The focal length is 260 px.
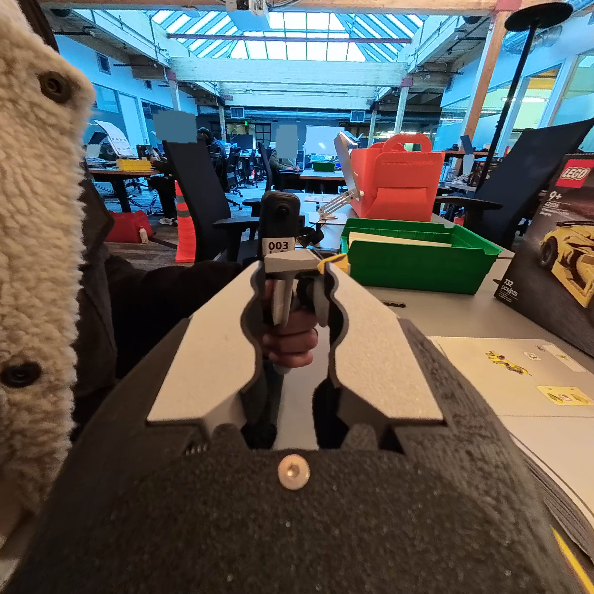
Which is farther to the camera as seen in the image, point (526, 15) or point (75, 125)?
point (526, 15)

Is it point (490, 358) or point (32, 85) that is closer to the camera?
point (32, 85)

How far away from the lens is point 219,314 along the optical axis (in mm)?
96

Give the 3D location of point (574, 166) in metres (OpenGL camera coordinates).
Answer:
(0.435, 0.205, -0.402)

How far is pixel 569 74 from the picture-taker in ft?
13.032

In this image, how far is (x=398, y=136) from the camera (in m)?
0.906

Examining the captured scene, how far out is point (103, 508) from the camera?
0.049m

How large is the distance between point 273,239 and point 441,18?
7.095 meters

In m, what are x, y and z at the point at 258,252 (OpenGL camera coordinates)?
(-0.045, 0.054, -0.311)

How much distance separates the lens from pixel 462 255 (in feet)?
1.627

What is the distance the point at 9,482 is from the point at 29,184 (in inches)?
6.77

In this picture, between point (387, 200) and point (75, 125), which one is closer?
point (75, 125)

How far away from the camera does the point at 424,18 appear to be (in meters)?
4.828

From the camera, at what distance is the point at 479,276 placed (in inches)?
20.41

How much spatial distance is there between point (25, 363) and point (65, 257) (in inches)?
2.14

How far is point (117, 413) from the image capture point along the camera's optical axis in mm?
64

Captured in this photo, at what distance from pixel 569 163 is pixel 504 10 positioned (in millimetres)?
5775
